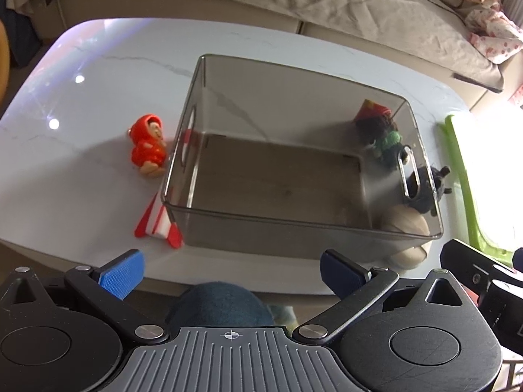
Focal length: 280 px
The red hooded figurine measures 48 millimetres across.
Measured from the camera, the red hooded figurine is 382 millimetres away.
